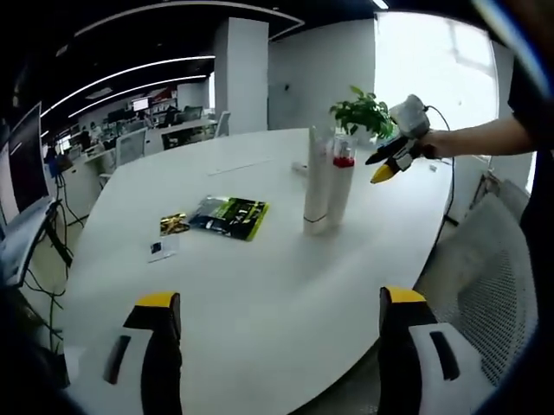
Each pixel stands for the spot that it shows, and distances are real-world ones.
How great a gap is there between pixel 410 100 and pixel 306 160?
1.499ft

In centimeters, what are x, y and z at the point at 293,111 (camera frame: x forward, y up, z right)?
(321.7, 187.1, 24.6)

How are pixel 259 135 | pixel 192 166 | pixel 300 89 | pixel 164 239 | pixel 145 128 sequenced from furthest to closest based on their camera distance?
1. pixel 300 89
2. pixel 145 128
3. pixel 259 135
4. pixel 192 166
5. pixel 164 239

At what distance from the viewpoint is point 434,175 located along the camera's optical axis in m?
0.659

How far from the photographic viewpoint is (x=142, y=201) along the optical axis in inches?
16.06

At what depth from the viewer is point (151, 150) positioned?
1735mm

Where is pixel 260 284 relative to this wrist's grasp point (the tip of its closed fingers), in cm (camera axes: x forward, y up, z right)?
(10.5, -5.4, -2.5)

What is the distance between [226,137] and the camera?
1046 mm

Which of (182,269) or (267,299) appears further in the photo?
(182,269)

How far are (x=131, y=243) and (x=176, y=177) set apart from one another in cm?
31.8

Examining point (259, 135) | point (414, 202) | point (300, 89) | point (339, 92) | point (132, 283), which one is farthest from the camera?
point (300, 89)

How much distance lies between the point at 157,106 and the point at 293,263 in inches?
212.33

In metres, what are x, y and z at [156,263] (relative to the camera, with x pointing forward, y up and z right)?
(0.242, -0.093, -0.206)

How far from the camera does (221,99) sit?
2.616 metres

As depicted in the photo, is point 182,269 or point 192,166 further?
point 192,166

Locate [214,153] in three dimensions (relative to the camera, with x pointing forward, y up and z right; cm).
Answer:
(75.3, 23.8, -29.4)

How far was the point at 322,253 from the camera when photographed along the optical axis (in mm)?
278

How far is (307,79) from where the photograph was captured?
2.669 m

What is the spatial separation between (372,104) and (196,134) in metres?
2.416

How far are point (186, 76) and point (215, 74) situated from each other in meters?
2.587

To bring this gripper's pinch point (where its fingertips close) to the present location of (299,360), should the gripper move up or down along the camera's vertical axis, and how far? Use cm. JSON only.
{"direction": "down", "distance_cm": 11.1}

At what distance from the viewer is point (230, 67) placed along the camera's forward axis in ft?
7.174

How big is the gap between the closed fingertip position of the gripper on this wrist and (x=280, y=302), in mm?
108

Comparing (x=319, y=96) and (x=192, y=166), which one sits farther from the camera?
(x=319, y=96)

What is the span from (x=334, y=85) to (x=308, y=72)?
629 millimetres

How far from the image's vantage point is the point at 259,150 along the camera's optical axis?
2.501 ft

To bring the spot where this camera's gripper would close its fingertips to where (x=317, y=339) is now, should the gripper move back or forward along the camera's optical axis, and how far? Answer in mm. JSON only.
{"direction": "forward", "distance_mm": 39}
